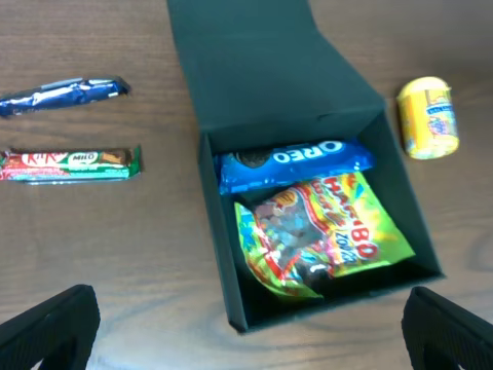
Across and up/down, how far is the dark-blue glossy plastic snack packet at (75, 91) from where the TCP is pointing? Measure in centimetres. Round it.
left: 18 / up: 1
Camera distance of the green packet at (319, 232)? Measure in centimetres. Round it.
35
How far must the arm move sideways so the gripper is aligned with the green packet at (319, 232)? Measure in centimetres. Round it.
right: 7
Say the depth of the small yellow canister at (431, 139). Measure in centimetres. Round it.
39
Where's the small yellow canister at (431, 139) relative to the claw, left or right?
right
Along the approach direction, how far must the gripper still advance to reach the dark-blue glossy plastic snack packet at (75, 91)? Measure in centimetres. Round it.
29
tcp to the Oreo packet at (253, 170) along the approach axis, how far
Measure in centimetres. Round it.
24
